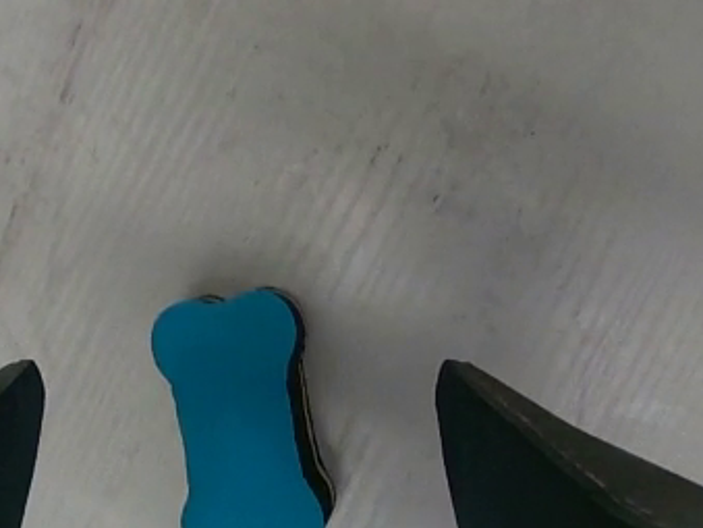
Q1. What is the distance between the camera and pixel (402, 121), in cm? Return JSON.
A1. {"result_cm": 23.3}

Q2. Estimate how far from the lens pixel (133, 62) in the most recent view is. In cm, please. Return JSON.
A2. {"result_cm": 23.8}

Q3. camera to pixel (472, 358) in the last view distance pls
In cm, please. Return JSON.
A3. {"result_cm": 23.2}

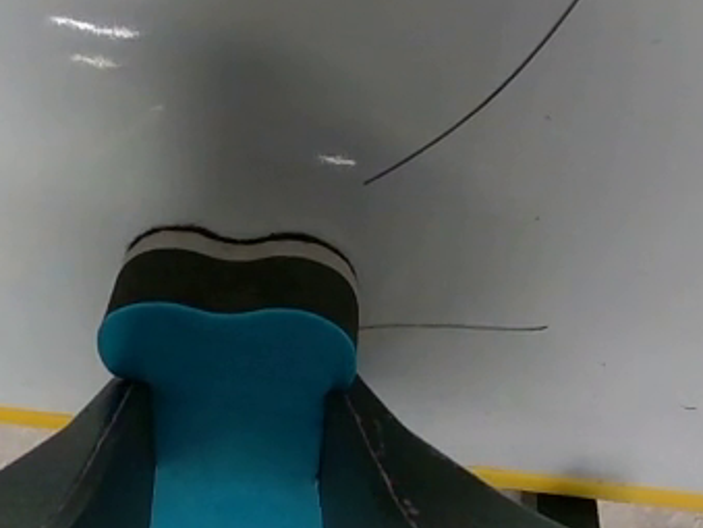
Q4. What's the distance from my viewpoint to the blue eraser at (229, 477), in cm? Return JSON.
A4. {"result_cm": 14.2}

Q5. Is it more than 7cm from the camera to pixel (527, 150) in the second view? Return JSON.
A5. {"result": true}

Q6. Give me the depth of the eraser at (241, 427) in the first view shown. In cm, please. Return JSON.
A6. {"result_cm": 21.1}

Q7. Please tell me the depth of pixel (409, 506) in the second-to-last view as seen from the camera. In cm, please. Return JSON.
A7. {"result_cm": 23.5}

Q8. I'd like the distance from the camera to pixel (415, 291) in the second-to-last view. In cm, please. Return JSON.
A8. {"result_cm": 23.3}

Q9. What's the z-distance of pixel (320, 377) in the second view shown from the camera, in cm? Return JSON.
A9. {"result_cm": 13.2}

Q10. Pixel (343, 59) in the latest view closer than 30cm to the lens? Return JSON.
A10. {"result": true}

